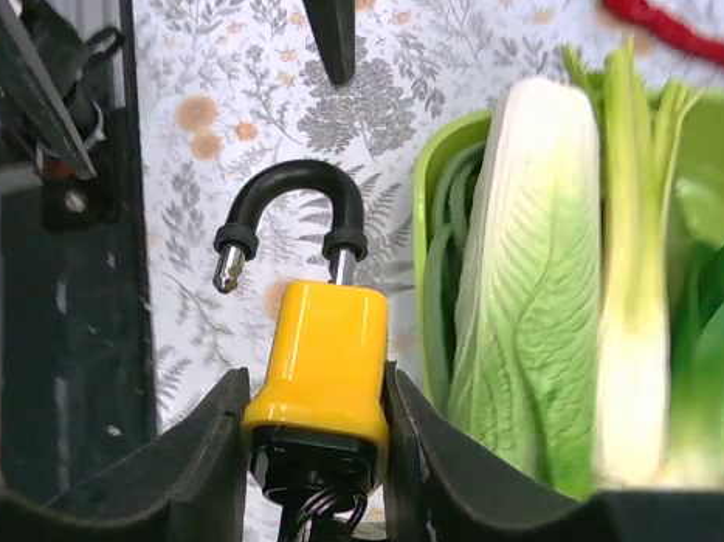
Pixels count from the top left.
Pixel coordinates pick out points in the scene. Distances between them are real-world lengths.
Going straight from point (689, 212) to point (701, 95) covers 9.4cm.
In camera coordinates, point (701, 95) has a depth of 44.9cm.
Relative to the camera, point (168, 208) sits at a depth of 53.3cm.
